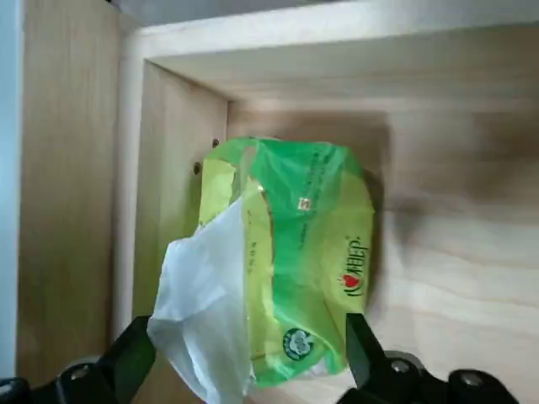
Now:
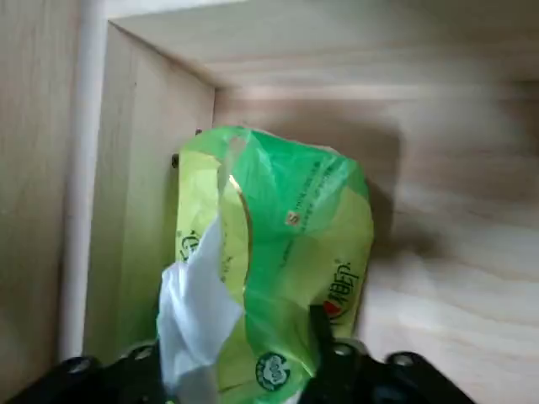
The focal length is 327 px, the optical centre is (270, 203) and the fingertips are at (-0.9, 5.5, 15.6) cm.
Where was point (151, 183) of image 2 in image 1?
[178, 188]
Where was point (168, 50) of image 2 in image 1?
[192, 77]
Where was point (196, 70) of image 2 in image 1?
[213, 89]
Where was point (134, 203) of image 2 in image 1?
[166, 205]
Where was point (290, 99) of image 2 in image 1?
[293, 110]
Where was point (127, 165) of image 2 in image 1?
[160, 175]
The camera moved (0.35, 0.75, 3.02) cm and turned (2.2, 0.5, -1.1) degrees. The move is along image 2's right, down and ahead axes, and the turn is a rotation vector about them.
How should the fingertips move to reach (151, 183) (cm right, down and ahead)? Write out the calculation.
In image 1: (178, 188)
Lens distortion: small
With the camera's turn undone = (178, 188) rotated by (-2.2, -0.5, 1.1) degrees = (175, 199)
Shift in x = 175 − 151 = 24 px
Pixels from centre = 175 − 270 = -95 px
Depth = (focal length × move right − pixels from centre × move ahead) / shift = (327 × 0.35 − (-95) × 3.02) / 24 = (114.45 − (-286.9)) / 24 = 401.35 / 24 = 16.7 cm
Right of the camera = (x − centre x) × depth / focal length = (151 − 270) × 16.7 / 327 = -6.1 cm
Down from the camera = (y − centre y) × depth / focal length = (183 − 203) × 16.7 / 327 = -1.0 cm
Offset = (right, down, depth) − fingertips = (-6.1, -1.0, 16.7) − (-0.9, 5.5, 15.6) = (-5.2, -6.5, 1.1) cm
Is that point where the fingertips would close? no
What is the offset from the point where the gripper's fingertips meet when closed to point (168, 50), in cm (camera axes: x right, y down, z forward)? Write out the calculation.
In image 1: (192, 77)
Lens distortion: small
With the camera's turn undone = (192, 77) rotated by (-2.2, -0.5, 1.1) degrees = (192, 89)
Shift in y = 89 − 50 = 39 px
Pixels from centre = 89 − 203 = -114 px
Depth = (focal length × move down − pixels from centre × move ahead) / shift = (327 × 0.75 − (-114) × 3.02) / 39 = (245.25 − (-344.28)) / 39 = 589.53 / 39 = 15.1 cm
Right of the camera = (x − centre x) × depth / focal length = (168 − 270) × 15.1 / 327 = -4.7 cm
Down from the camera = (y − centre y) × depth / focal length = (50 − 203) × 15.1 / 327 = -7.1 cm
Offset = (right, down, depth) − fingertips = (-4.7, -7.1, 15.1) − (-0.9, 5.5, 15.6) = (-3.8, -12.6, -0.5) cm
Is that point where the fingertips would close? no
